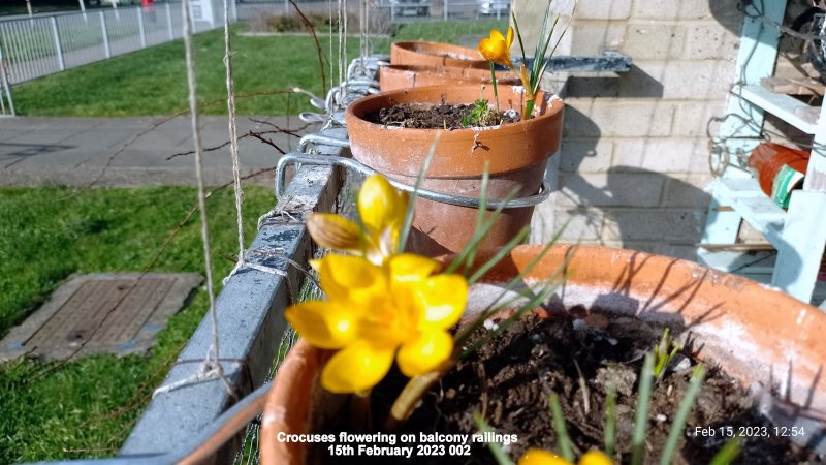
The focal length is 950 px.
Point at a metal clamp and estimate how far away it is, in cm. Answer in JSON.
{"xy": [400, 186], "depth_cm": 82.5}
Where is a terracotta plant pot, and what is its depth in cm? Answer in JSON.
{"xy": [458, 159], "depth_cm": 84.1}
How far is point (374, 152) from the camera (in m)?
0.872
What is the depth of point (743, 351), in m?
0.655
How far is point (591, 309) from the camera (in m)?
0.703
